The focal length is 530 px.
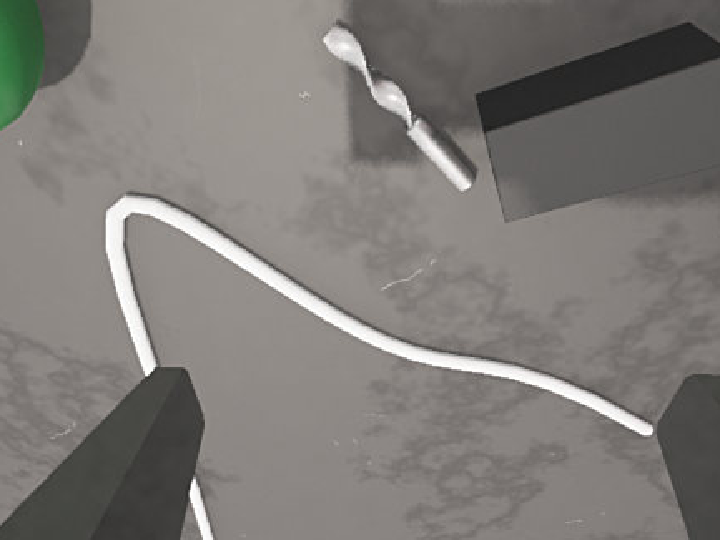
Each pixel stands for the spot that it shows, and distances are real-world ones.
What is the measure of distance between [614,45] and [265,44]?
0.111 metres

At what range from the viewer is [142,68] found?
0.187 m

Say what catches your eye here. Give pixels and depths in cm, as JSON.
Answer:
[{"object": "block", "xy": [609, 122], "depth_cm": 15.4}]

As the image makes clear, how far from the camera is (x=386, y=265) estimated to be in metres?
0.230

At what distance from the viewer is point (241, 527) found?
39.2 cm

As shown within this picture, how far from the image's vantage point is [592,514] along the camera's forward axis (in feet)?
1.140

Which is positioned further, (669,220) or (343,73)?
(669,220)

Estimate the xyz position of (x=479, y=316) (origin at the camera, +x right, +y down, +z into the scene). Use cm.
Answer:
(5.6, 2.2, 24.5)

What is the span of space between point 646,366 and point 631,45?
0.158 metres

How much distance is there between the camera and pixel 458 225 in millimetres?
216

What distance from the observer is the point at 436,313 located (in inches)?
9.65

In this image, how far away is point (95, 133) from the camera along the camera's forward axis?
0.664ft

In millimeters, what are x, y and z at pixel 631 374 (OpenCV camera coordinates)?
(137, 54, 262)

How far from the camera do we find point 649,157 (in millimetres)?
160

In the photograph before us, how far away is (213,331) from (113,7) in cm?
14.3

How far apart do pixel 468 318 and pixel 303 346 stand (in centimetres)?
8.3

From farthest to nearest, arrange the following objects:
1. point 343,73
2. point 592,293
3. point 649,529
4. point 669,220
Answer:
point 649,529 → point 592,293 → point 669,220 → point 343,73
